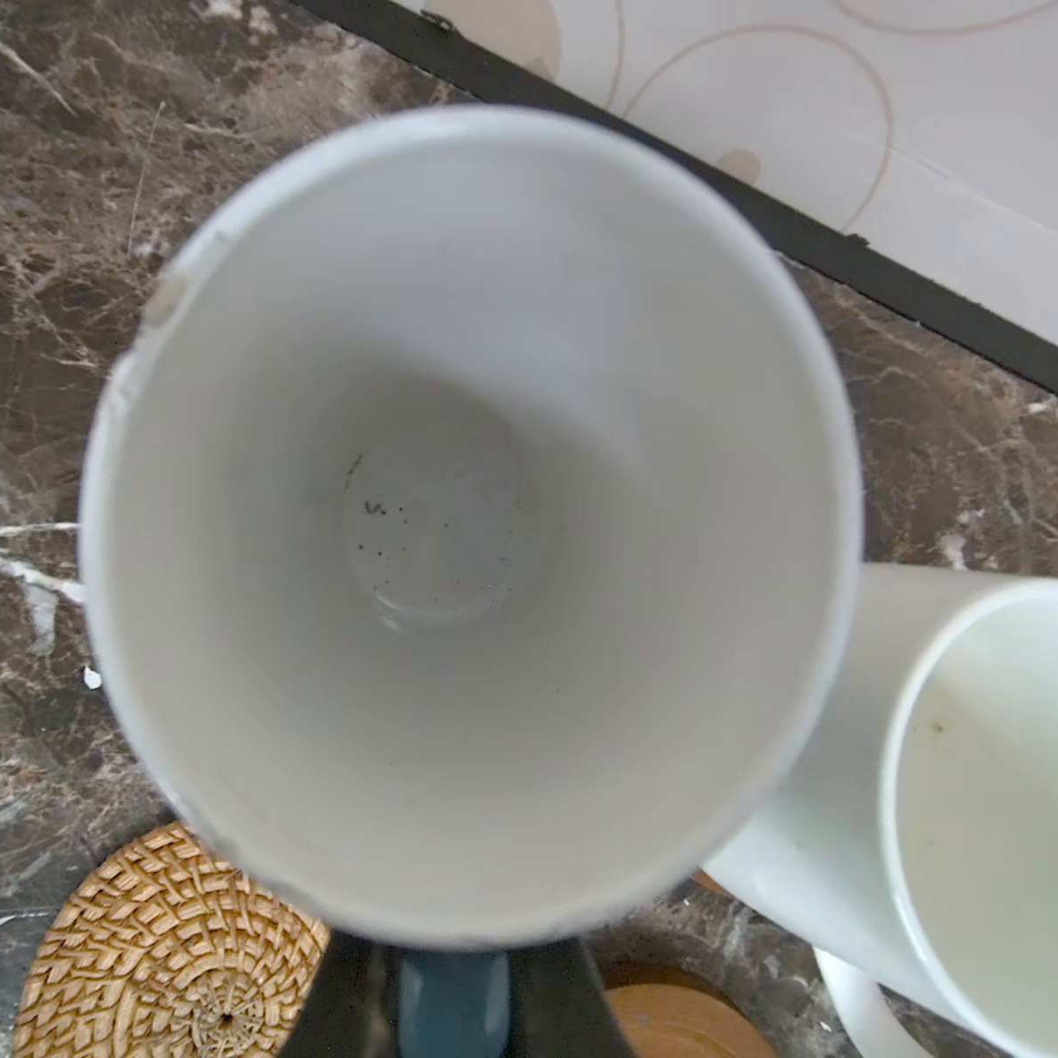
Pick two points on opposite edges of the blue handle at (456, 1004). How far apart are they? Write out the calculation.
True size ~ 1.1 cm
Edge pixels: (398, 1004), (508, 1004)
Size in pixels = 508 - 398 = 110 px
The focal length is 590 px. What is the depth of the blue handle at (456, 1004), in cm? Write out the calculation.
Depth = focal length * true size / size in pixels = 590 * 1.1 / 110 = 5.9 cm
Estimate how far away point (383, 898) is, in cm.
5.9
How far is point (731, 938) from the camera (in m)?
0.193
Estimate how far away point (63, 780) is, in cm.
17.2
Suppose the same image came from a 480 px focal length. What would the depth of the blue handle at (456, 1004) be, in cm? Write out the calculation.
Depth = focal length * true size / size in pixels = 480 * 1.1 / 110 = 4.8 cm
